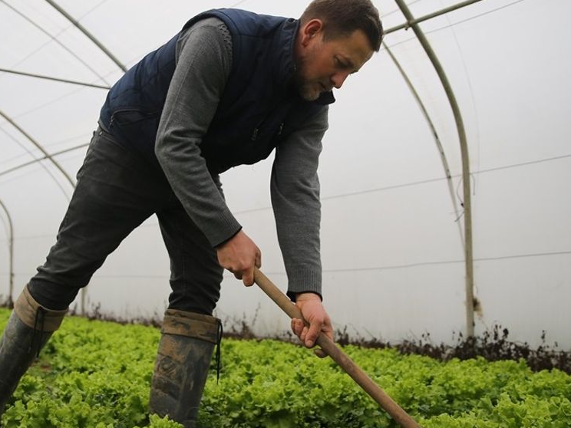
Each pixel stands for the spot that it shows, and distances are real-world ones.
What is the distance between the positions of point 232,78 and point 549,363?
4749 millimetres

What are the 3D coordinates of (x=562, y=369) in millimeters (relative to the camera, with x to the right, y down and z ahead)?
(2480, 1407, 5822)

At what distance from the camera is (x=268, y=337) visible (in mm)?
8992

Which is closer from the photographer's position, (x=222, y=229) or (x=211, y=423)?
(x=222, y=229)

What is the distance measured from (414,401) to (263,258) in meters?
5.03

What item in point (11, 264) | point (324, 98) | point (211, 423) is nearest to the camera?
point (324, 98)

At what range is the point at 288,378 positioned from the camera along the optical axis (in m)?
4.14

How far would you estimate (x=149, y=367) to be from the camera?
14.6 ft

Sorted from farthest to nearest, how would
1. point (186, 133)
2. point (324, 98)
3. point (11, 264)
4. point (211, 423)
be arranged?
1. point (11, 264)
2. point (211, 423)
3. point (324, 98)
4. point (186, 133)

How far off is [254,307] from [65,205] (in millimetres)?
5481

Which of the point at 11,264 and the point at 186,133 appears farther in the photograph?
the point at 11,264

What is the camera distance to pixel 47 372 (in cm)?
578

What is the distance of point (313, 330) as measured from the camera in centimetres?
234

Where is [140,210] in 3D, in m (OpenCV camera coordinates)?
(-0.69, -0.02, 2.79)

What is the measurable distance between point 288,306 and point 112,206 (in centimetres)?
95

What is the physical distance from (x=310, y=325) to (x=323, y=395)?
150cm

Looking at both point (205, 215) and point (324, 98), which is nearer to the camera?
point (205, 215)

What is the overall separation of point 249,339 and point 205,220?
20.7 feet

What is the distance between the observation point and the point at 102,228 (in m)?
2.73

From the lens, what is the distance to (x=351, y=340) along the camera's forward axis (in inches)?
302

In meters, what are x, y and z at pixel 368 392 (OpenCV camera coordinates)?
(0.33, 0.72, 2.48)

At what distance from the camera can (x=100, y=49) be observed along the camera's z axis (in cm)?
834

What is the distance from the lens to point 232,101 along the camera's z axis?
2.50 metres
